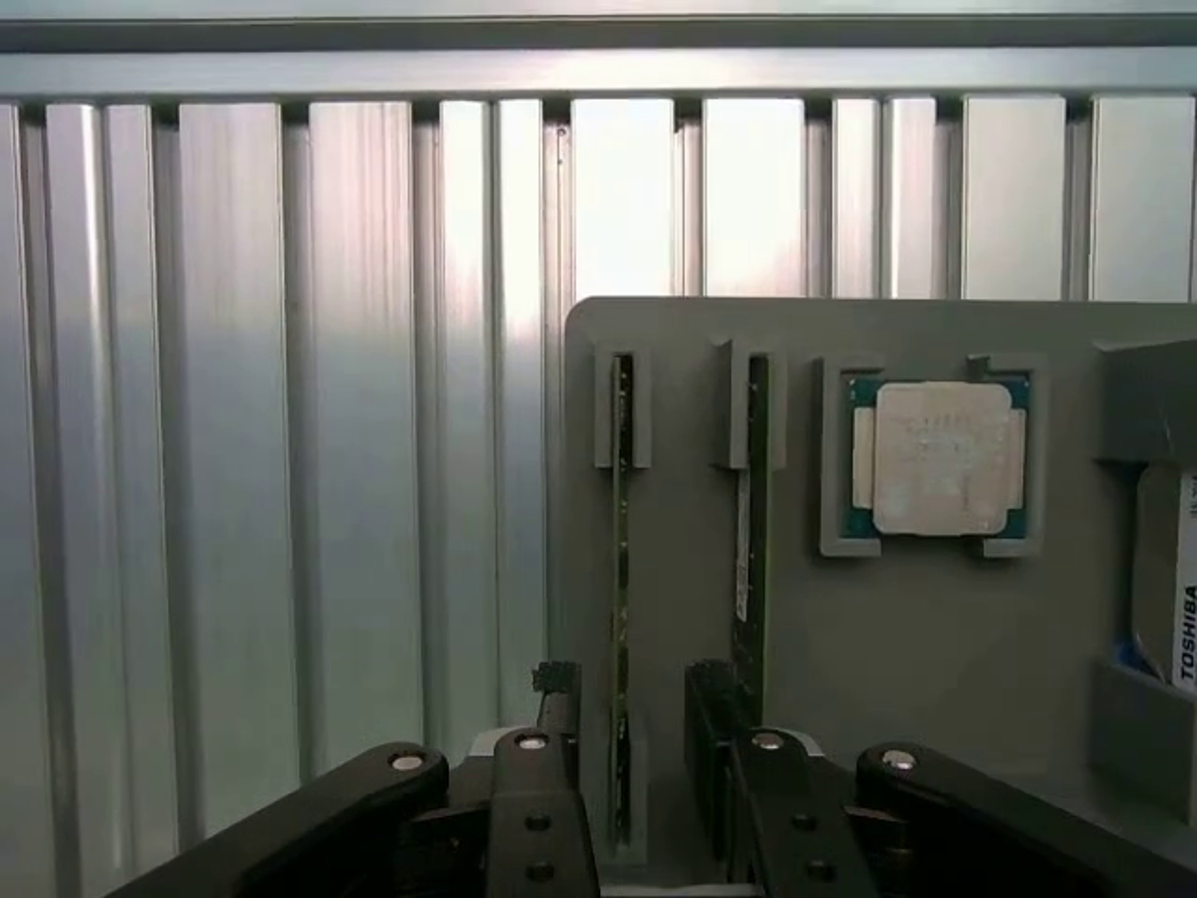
(1) Does the square silver processor chip have a width larger than 0.7 in? (Y/N)
Solution: Y
